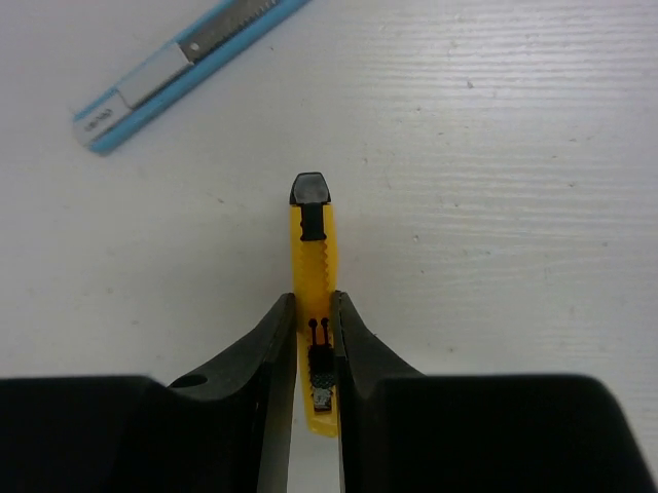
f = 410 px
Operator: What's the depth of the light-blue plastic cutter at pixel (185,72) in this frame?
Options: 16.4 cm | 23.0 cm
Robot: 16.4 cm
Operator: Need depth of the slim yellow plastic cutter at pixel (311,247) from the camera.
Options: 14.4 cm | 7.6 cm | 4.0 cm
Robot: 14.4 cm
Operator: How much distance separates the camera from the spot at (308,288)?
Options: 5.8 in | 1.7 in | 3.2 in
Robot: 5.8 in
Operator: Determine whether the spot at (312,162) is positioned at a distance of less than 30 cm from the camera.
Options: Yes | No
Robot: Yes
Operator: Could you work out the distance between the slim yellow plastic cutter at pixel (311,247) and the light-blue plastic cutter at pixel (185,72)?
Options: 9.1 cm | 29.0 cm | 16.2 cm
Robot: 9.1 cm
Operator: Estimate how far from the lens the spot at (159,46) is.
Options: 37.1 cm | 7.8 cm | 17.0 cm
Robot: 17.0 cm
